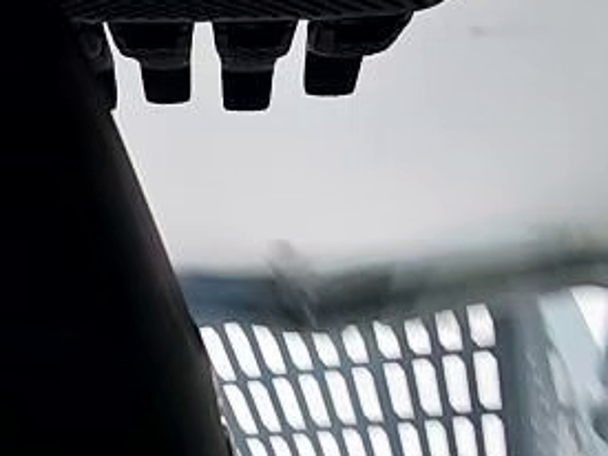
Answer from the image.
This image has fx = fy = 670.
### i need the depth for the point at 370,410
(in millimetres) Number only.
376

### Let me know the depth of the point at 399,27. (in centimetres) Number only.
10.6

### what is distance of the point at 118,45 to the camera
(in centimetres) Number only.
10.3

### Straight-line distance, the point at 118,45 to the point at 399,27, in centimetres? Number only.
4.4

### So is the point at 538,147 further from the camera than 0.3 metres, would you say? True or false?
true

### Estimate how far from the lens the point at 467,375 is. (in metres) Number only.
0.357

